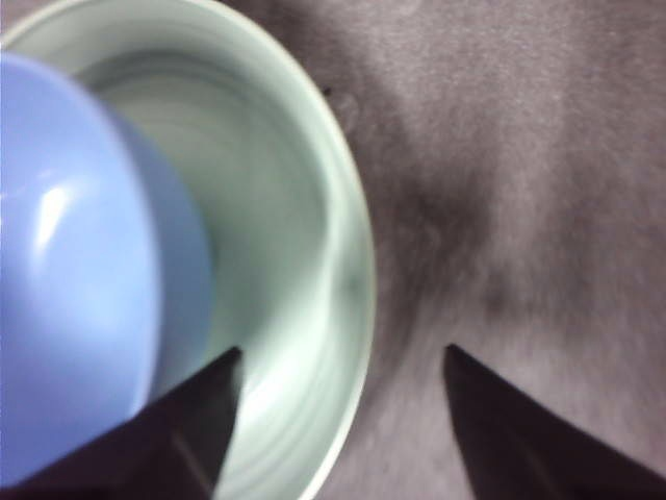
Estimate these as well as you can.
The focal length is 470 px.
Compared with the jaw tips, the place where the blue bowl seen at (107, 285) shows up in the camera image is higher.
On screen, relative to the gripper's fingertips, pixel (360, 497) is lower.
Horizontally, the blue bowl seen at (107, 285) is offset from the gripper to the left.
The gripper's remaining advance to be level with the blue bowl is 57 mm.
